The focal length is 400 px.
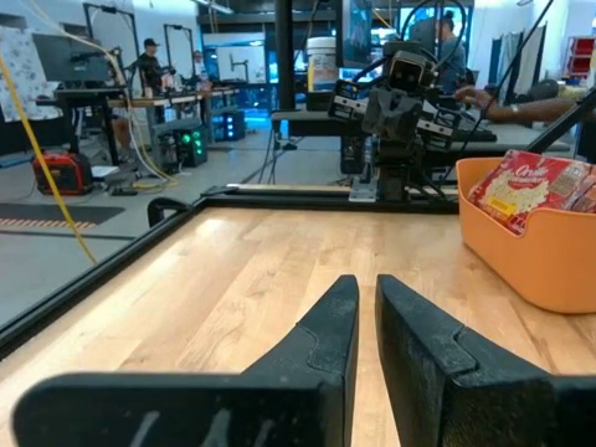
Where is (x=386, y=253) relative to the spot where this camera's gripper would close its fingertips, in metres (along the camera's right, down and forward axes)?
(0.110, 0.024, 0.468)

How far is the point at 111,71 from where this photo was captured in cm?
445.3

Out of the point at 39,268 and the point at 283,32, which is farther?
the point at 39,268

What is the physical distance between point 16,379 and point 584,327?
54.4 cm

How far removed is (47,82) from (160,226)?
14.564ft

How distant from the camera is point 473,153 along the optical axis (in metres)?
1.020

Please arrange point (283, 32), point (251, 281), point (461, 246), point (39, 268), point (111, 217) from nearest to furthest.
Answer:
point (251, 281) < point (461, 246) < point (283, 32) < point (39, 268) < point (111, 217)

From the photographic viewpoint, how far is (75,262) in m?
2.613

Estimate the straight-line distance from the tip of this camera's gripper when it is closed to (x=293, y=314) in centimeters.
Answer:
34.5

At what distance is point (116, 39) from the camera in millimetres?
4819

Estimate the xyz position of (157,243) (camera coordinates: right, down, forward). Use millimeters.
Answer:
(-221, 33, 653)

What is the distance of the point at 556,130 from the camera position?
631 mm

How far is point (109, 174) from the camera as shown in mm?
4297

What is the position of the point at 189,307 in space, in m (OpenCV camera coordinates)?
(-0.123, 0.096, 0.470)

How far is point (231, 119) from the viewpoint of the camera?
18.921 feet

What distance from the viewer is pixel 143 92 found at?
186.75 inches

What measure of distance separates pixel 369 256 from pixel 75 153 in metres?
4.452

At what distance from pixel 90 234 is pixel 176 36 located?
11.056ft

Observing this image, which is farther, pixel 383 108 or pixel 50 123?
pixel 50 123

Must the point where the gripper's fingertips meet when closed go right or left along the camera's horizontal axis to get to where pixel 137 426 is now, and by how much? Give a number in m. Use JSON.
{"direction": "left", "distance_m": 0.033}

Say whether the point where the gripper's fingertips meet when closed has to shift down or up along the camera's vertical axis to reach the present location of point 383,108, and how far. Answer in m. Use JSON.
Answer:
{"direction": "up", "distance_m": 0.172}

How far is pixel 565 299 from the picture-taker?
0.394 meters

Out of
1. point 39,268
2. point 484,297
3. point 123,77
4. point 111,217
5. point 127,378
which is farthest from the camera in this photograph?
point 123,77

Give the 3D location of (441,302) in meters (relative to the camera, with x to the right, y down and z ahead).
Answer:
(0.163, 0.090, 0.445)

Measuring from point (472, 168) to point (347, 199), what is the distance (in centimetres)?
26.3

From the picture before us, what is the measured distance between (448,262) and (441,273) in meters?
0.038

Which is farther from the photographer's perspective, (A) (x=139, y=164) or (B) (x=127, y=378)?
(A) (x=139, y=164)
